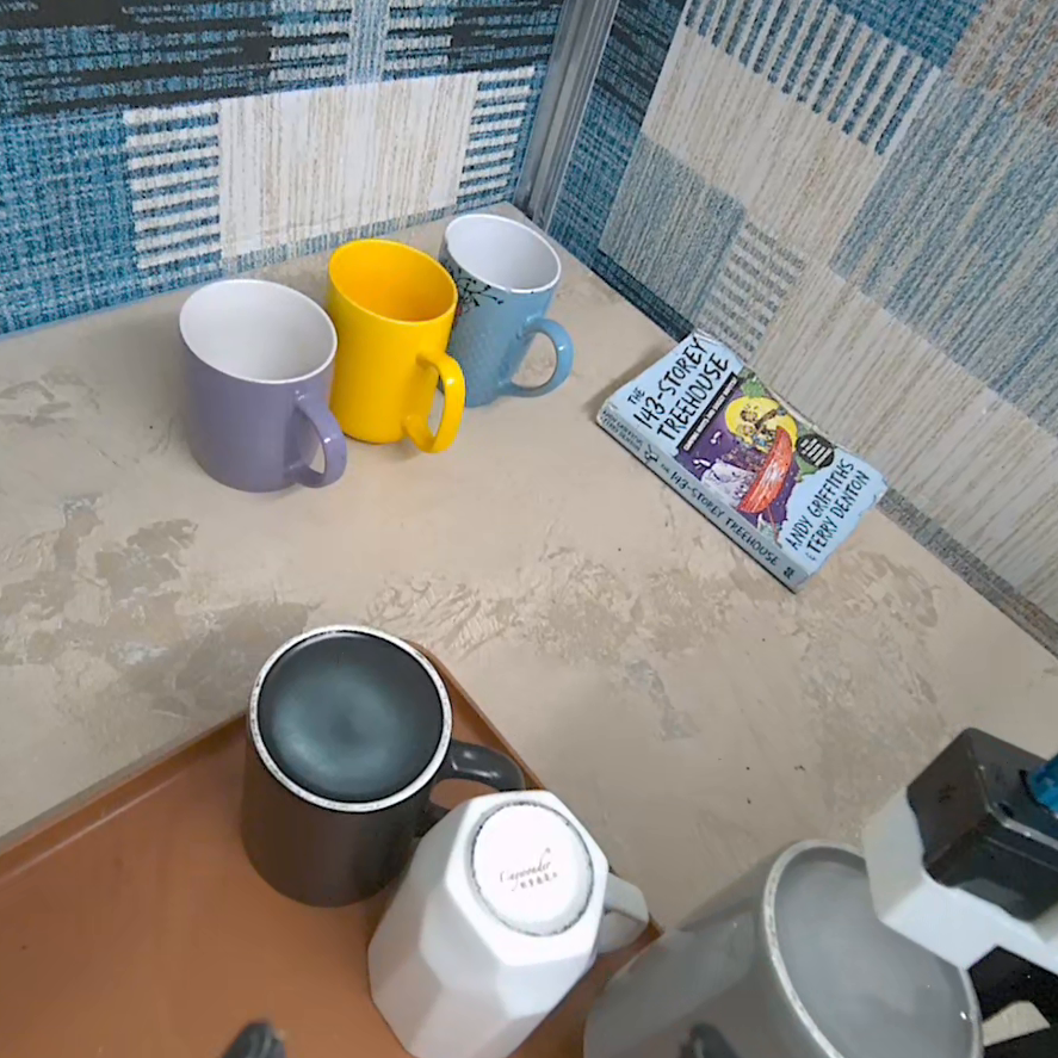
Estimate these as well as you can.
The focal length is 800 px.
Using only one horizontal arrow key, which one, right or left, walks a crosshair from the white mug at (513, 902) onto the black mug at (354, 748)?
Left
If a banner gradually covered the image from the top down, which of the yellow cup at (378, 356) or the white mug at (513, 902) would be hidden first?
The yellow cup
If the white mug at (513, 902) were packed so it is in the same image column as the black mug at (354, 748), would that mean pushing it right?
No
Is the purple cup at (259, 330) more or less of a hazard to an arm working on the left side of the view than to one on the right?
More
